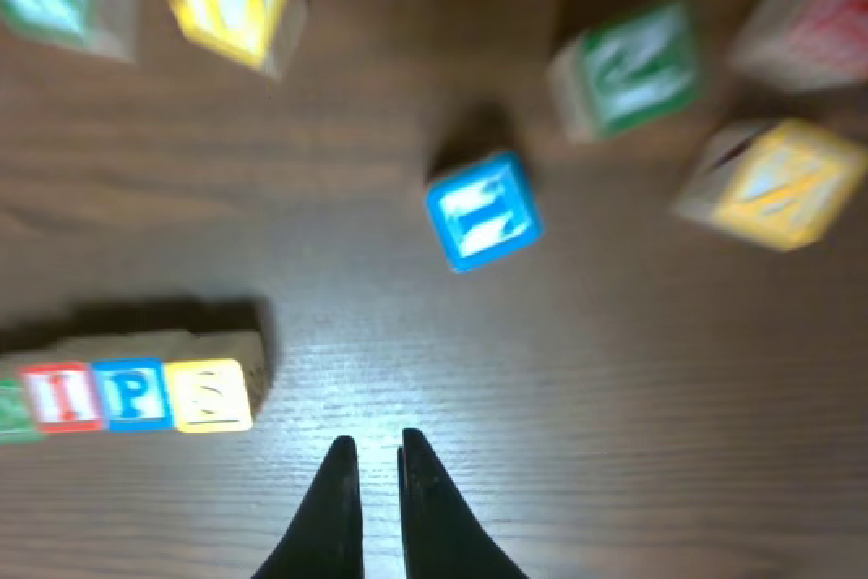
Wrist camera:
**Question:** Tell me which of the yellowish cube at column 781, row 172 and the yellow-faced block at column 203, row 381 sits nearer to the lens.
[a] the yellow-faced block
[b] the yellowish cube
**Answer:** b

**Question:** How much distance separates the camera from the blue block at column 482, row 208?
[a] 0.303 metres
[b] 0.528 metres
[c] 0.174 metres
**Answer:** c

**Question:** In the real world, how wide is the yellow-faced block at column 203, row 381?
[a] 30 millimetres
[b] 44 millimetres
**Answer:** a

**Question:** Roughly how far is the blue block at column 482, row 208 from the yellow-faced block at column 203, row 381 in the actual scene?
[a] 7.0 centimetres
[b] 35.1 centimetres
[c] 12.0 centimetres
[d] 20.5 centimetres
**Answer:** c

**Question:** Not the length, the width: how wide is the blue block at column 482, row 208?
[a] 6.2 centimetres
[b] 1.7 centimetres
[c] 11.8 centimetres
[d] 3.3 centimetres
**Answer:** d

